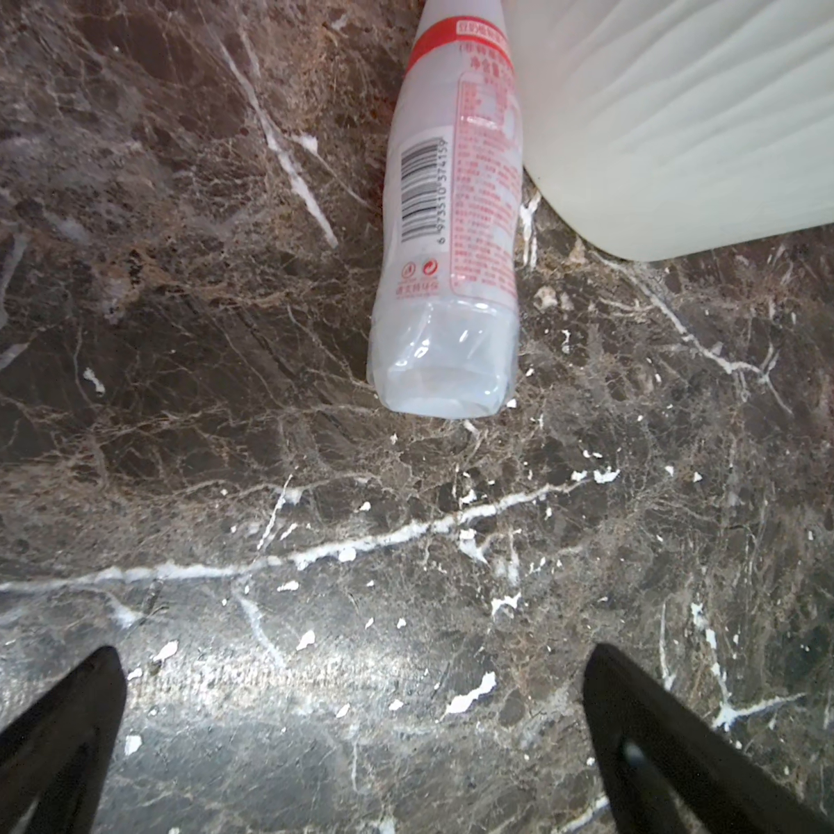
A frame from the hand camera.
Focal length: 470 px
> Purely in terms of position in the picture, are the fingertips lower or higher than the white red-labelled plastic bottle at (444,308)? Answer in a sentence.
The fingertips are lower in the picture.
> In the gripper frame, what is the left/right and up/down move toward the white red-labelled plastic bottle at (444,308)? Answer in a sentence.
The gripper should go 31 millimeters right and 44 millimeters up.
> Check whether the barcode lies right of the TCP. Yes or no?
Yes
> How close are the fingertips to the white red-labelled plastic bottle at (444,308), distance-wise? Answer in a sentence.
I estimate 106 millimeters.
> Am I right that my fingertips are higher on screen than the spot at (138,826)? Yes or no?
Yes.
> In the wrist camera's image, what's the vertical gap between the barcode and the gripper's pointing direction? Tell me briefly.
Estimate: 86 millimeters up.
